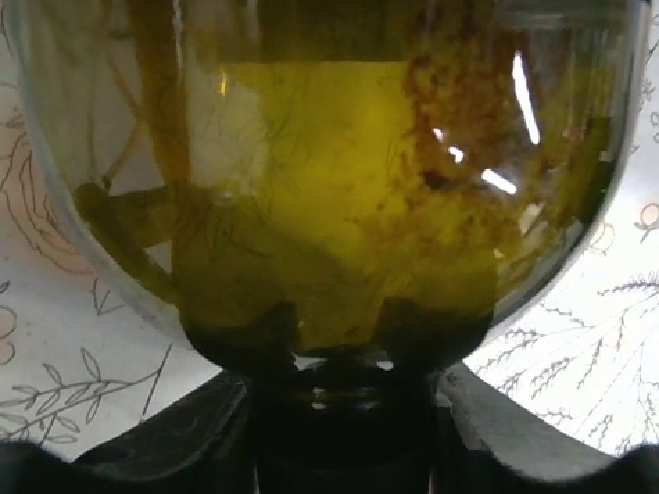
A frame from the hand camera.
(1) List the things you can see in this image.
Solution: A clear rounded container, yellow-green liquid, reddish-brown bits, dark gripper parts and a white surface with a plant pattern.
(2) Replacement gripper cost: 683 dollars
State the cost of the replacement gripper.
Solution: The replacement gripper costs 683 dollars.
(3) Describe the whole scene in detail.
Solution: A rounded, clear container of yellow-green liquid fills most of the view, with reddish-brown bits and thin strands visible in it and bright reflections on its surface. Dark gripper parts show along the bottom edge, in front of the container. Behind it is a white surface printed with line drawings of leaves, branches and flowers.
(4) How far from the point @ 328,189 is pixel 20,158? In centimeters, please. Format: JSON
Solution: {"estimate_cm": 8.5}
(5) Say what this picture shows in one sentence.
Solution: It shows a close-up of a rounded, see-through container with yellow-green liquid and brownish bits inside, above a dark gripper on a white botanical-print surface.
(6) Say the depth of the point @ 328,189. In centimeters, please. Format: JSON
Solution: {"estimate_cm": 7.2}
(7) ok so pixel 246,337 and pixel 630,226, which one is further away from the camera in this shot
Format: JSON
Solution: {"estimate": "pixel 630,226"}
